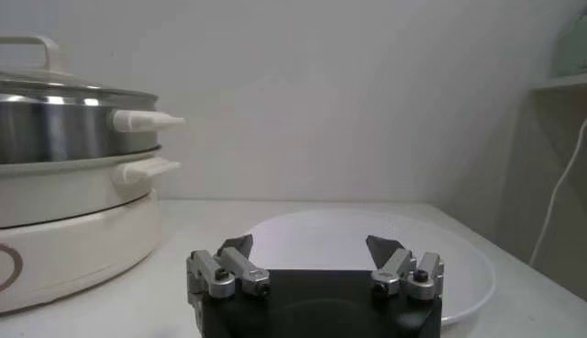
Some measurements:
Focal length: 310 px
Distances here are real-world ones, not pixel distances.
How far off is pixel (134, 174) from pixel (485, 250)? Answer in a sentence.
The segment joining pixel (485, 250) and pixel (134, 174) has a length of 18.3in.
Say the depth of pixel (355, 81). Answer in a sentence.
As far as I can tell, pixel (355, 81) is 24.0in from the camera.
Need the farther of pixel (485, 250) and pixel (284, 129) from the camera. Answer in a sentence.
Comparing pixel (284, 129) and pixel (485, 250), the more distant object is pixel (284, 129).
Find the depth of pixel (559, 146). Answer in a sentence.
Seen from the camera, pixel (559, 146) lies at a depth of 23.1in.
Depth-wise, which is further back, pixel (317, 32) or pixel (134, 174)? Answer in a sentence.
Of the two, pixel (317, 32) and pixel (134, 174), the farther is pixel (317, 32).
